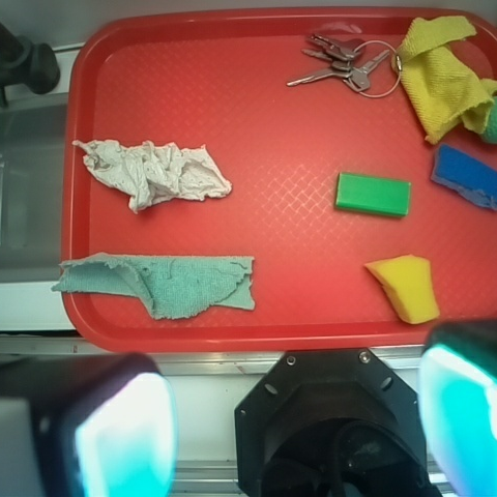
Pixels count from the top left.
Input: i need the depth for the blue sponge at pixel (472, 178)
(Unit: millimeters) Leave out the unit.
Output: 278
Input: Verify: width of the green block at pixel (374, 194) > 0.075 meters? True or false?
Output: False
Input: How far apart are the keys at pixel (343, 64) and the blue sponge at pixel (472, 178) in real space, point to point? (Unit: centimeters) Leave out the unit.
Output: 15.2
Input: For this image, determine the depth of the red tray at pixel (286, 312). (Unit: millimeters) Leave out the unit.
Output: 288
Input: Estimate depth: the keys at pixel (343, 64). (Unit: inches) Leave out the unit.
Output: 11.9
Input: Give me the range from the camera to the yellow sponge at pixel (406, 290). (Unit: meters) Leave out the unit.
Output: 0.265
